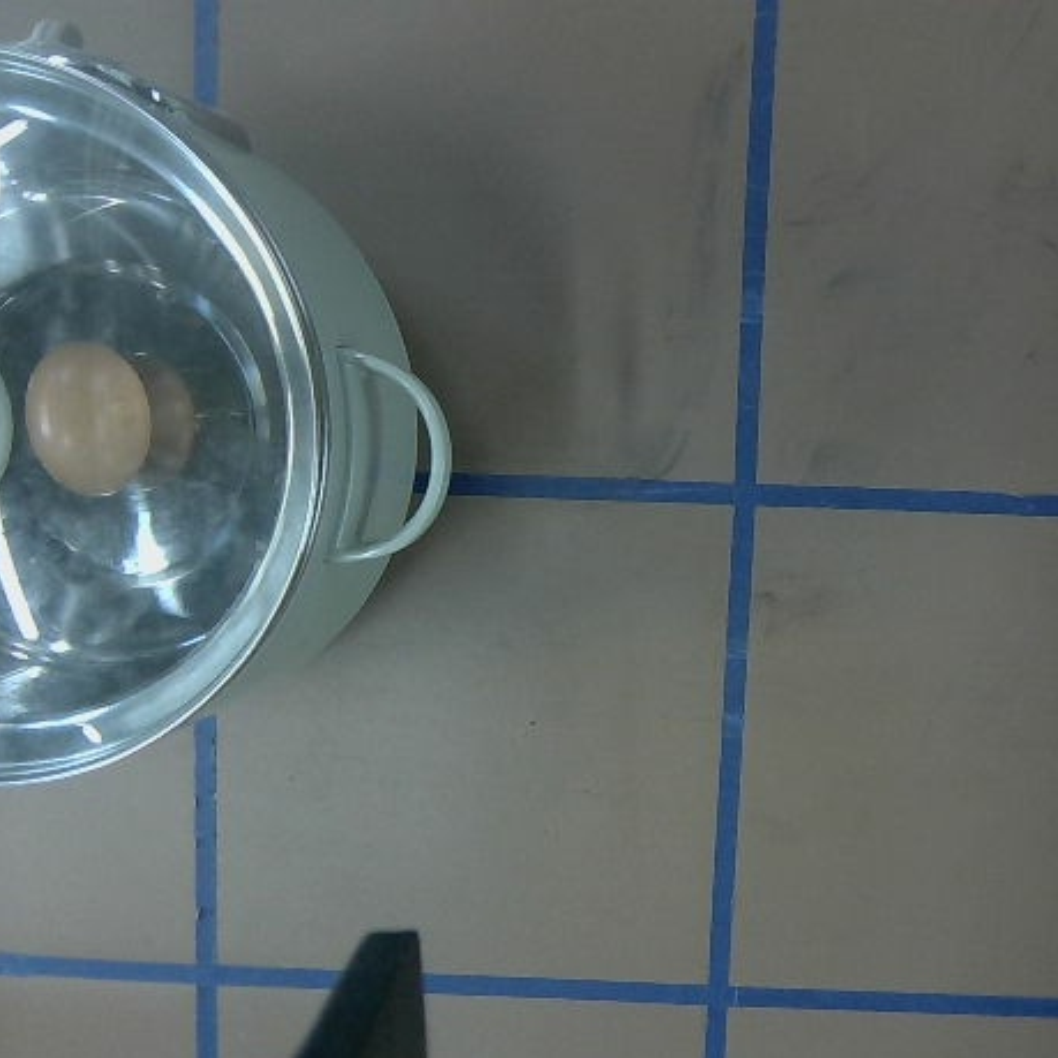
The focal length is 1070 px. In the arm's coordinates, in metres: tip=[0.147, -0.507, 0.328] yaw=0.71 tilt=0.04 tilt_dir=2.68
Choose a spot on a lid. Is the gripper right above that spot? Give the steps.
Lid: at (118, 436)
Spot straight below the gripper: (700, 641)
Offset right in the picture ≈ -0.220 m
Offset up in the picture ≈ 0.091 m
Picture right, in the arm's axes = (cos(yaw), sin(yaw)) = (cos(0.71), sin(0.71)) = (0.758, 0.652)
Picture up, in the arm's axes = (-sin(yaw), cos(yaw)) = (-0.652, 0.758)
Move = offset right × picture right + offset up × picture up = -0.220 × (0.758, 0.652) + 0.091 × (-0.652, 0.758) = (-0.226, -0.074) m
New position = tip + move = (0.147, -0.507) + (-0.226, -0.074) = (-0.079, -0.581) m
Length of the move = √((-0.226)² + (-0.074)²) = 0.238 m
Lined up (within 0.02 m)? 0.238 ≥ 0.02, so no
